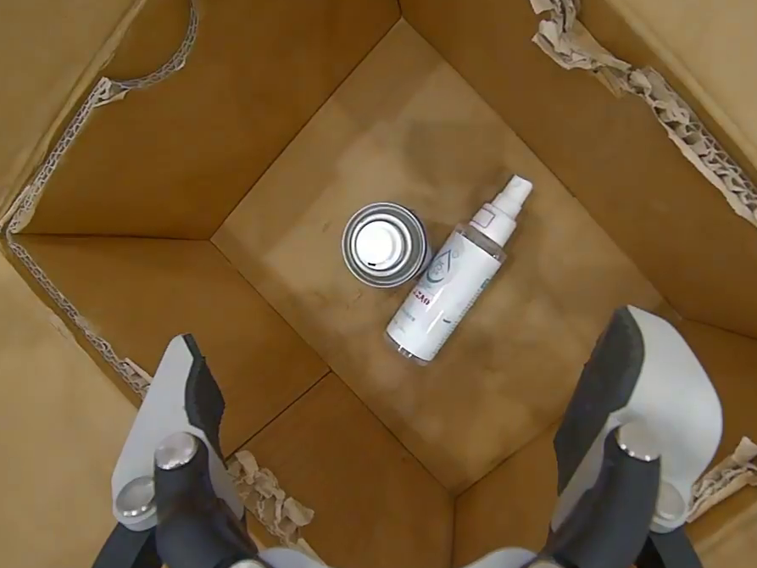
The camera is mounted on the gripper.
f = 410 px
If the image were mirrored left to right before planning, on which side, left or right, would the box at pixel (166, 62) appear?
Right
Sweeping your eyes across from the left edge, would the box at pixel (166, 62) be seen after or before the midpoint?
Before
